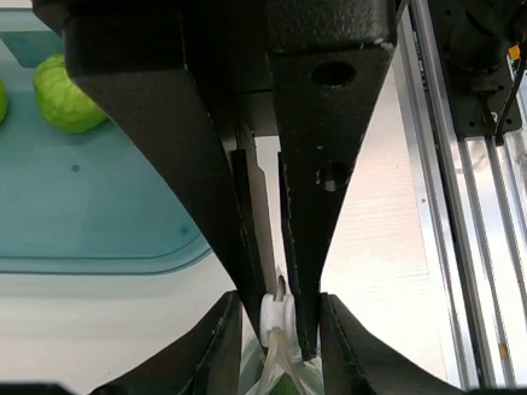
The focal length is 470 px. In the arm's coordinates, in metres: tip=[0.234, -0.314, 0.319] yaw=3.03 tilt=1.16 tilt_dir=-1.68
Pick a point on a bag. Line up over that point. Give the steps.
Bag: at (303, 373)
Spot straight below the gripper: (283, 307)
Error right in the picture ≈ 0.007 m
Error up in the picture ≈ -0.020 m
Picture right, in the arm's axes = (cos(yaw), sin(yaw)) = (cos(3.03), sin(3.03)) = (-0.994, 0.111)
Picture up, in the arm's axes = (-sin(yaw), cos(yaw)) = (-0.111, -0.994)
Move = error right · picture right + error up · picture up = 0.007 · (-0.994, 0.111) + (-0.020) · (-0.111, -0.994) = (-0.005, 0.021) m
Goal = tip + move = (0.234, -0.314) + (-0.005, 0.021) = (0.229, -0.293) m
Length of the move = √((-0.005)² + 0.021²) = 0.022 m
Lined up to begin with (within 0.02 m)? 0.022 ≥ 0.02, so no
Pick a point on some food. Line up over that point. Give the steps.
Food: at (64, 104)
Spot straight below the gripper: (283, 307)
Error right in the picture ≈ -0.208 m
Error up in the picture ≈ 0.224 m
Picture right, in the arm's axes = (cos(yaw), sin(yaw)) = (cos(3.03), sin(3.03)) = (-0.994, 0.111)
Picture up, in the arm's axes = (-sin(yaw), cos(yaw)) = (-0.111, -0.994)
Move = error right · picture right + error up · picture up = -0.208 · (-0.994, 0.111) + 0.224 · (-0.111, -0.994) = (0.182, -0.246) m
Goal = tip + move = (0.234, -0.314) + (0.182, -0.246) = (0.416, -0.560) m
Length of the move = √(0.182² + (-0.246)²) = 0.306 m
Lined up to begin with (within 0.02 m)? 0.306 ≥ 0.02, so no
